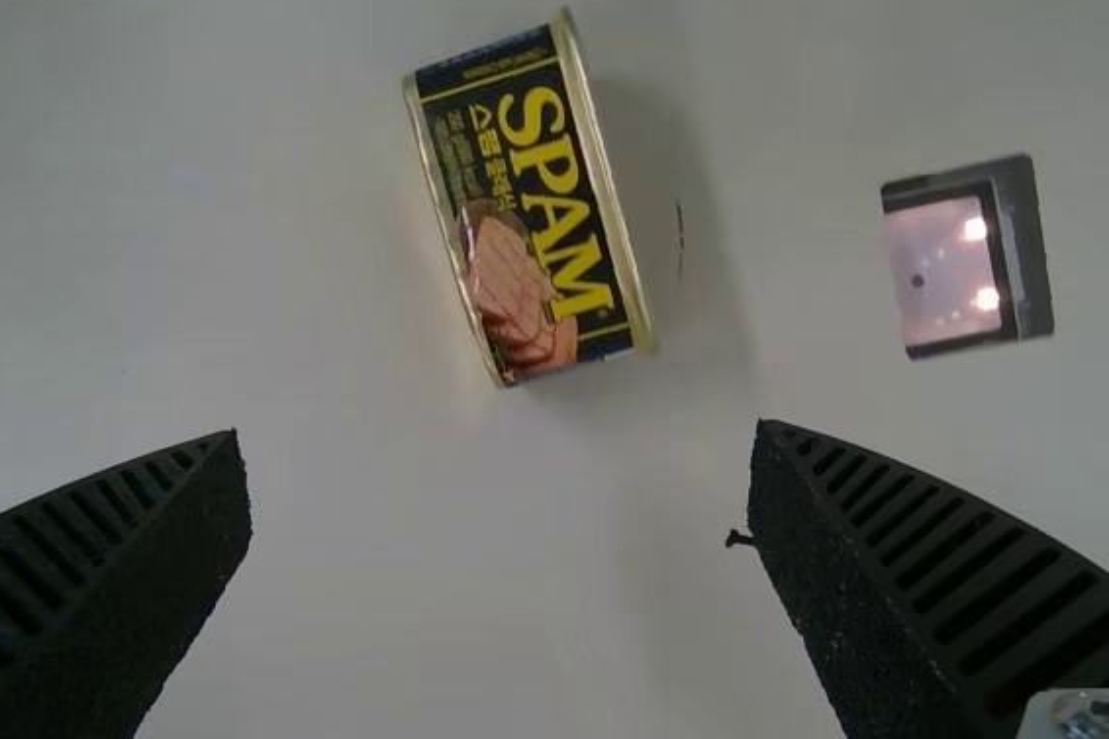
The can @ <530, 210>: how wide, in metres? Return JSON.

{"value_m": 0.05}

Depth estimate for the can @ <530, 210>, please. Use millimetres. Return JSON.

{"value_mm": 216}

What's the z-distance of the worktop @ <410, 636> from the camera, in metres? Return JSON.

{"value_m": 0.28}

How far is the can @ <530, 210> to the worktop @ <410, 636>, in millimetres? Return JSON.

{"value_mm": 158}

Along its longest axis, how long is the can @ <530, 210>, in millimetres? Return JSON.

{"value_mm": 92}

